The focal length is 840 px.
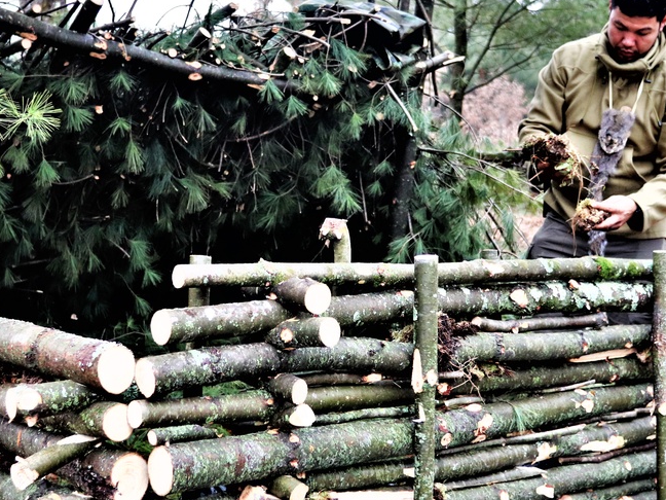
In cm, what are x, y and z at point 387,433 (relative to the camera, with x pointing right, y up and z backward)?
(23, -76, -350)

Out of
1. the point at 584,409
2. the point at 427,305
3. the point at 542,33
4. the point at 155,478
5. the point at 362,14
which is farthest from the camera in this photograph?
the point at 542,33

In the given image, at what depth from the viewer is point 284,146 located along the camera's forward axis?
205 inches

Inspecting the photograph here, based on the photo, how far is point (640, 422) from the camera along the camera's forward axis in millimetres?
4610

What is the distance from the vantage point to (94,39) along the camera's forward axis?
13.5ft

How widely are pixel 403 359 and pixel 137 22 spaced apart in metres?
2.28

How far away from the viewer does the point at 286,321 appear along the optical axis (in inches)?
128

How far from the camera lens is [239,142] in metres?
5.07

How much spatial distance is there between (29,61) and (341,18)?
184 cm

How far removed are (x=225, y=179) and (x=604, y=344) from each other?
7.74 feet

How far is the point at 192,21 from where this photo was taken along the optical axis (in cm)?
466

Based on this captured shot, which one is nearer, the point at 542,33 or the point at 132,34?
the point at 132,34

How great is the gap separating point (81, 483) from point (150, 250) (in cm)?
228

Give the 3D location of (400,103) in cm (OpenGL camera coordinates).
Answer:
(41, 89, -512)

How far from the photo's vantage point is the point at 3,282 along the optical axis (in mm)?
4638

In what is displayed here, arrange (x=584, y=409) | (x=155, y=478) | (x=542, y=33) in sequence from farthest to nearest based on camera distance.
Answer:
(x=542, y=33) > (x=584, y=409) > (x=155, y=478)

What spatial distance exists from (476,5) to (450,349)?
182 inches

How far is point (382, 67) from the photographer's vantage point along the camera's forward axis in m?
5.12

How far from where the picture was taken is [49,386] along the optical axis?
2952 mm

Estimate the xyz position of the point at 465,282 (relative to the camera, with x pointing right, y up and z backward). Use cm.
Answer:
(59, -14, -377)

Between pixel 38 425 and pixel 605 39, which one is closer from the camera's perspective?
pixel 38 425

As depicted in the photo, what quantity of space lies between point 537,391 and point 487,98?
40.7 feet
